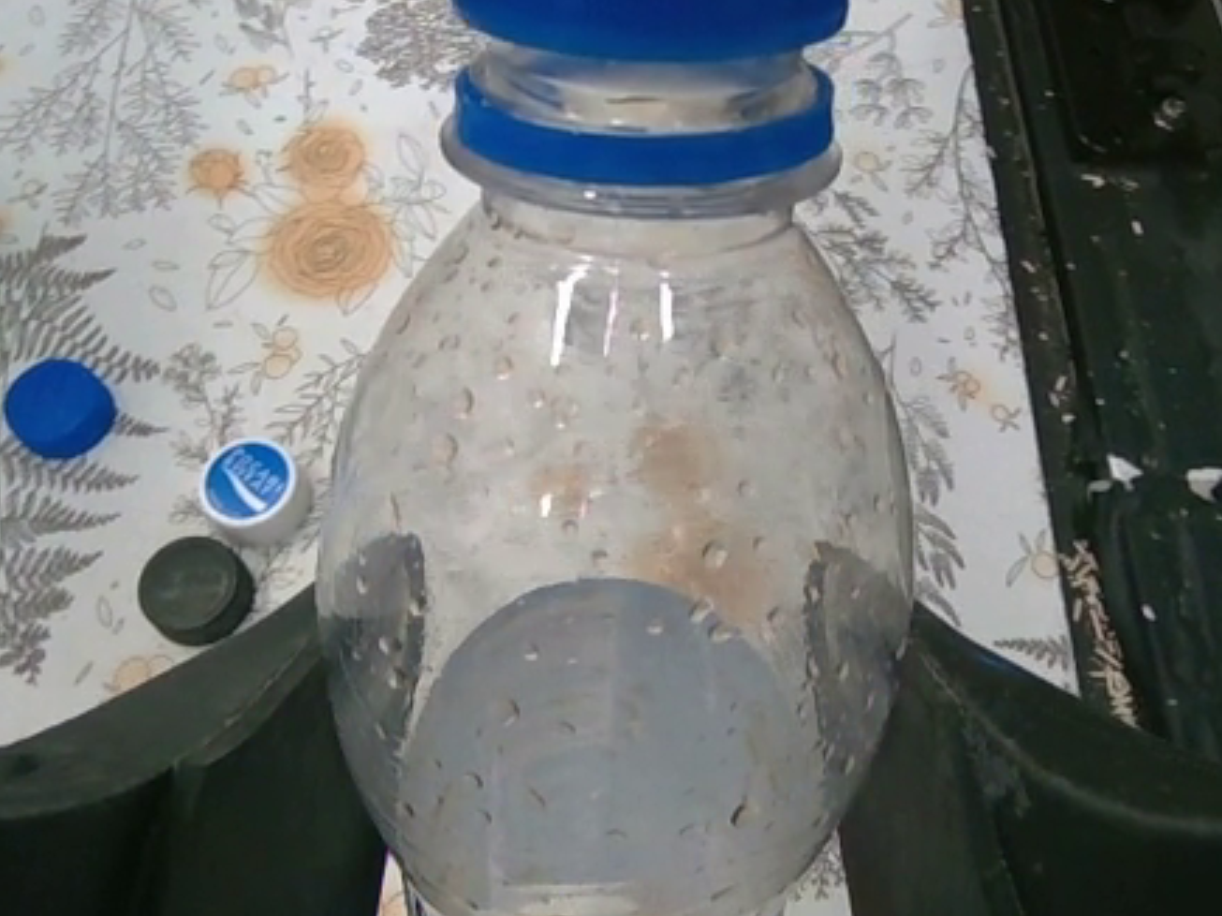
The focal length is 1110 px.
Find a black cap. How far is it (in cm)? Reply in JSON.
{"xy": [195, 591], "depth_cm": 31.2}
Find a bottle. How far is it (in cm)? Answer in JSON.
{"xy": [613, 563], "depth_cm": 8.8}
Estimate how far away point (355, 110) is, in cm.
40.8
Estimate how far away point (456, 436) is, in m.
0.090
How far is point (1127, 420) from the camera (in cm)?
35.9
